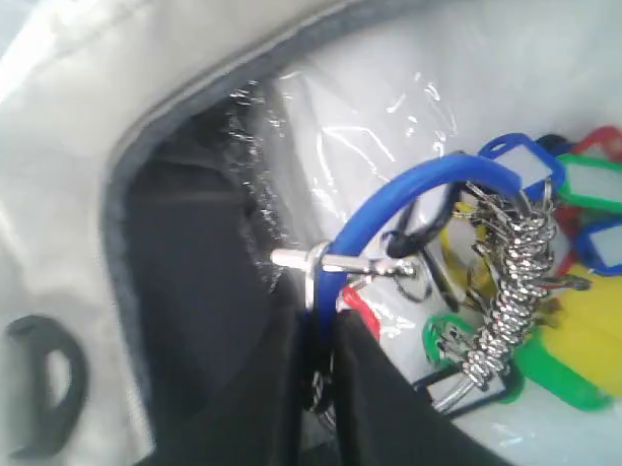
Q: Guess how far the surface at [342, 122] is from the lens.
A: Around 24.2 cm.
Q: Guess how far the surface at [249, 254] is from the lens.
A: Around 26.2 cm.
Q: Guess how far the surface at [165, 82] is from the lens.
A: Around 20.1 cm.
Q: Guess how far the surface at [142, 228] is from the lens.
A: Around 20.8 cm.
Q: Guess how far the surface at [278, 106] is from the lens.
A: Around 25.2 cm.
